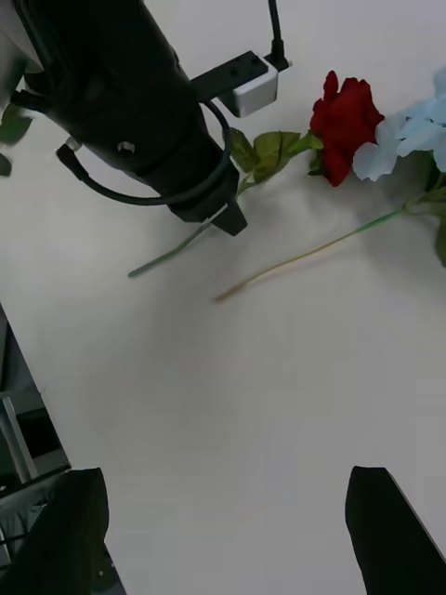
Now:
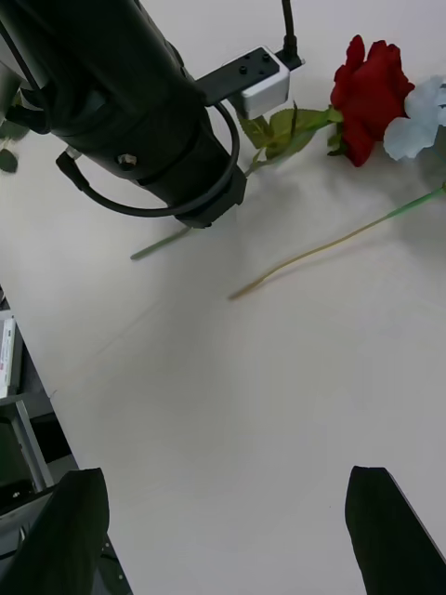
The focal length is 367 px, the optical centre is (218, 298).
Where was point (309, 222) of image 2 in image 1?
[289, 234]
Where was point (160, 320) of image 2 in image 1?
[150, 320]
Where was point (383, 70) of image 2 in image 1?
[355, 103]
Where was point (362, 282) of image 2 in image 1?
[335, 289]
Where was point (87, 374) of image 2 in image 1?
[79, 369]
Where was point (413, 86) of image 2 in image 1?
[382, 117]
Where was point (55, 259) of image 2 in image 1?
[49, 260]
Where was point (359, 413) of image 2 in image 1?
[329, 406]
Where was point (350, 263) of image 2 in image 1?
[325, 272]
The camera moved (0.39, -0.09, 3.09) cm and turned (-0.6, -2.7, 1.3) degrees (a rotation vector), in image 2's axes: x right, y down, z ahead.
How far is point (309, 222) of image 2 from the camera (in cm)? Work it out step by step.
Same point in image 1: (289, 234)
Lens distortion: small
Without the rotation = (289, 234) rotated by (0.6, 2.7, -1.3) degrees = (306, 228)
Parallax in y = 228 − 222 = 6 px, too small to triangulate
Depth by eye ≈ 34.5 cm
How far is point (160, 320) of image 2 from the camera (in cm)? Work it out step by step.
Same point in image 1: (150, 320)
Lens distortion: small
Without the rotation = (150, 320) rotated by (0.6, 2.7, -1.3) degrees = (168, 317)
Parallax in x = 168 − 160 = 8 px, too small to triangulate
Depth by eye ≈ 37.9 cm
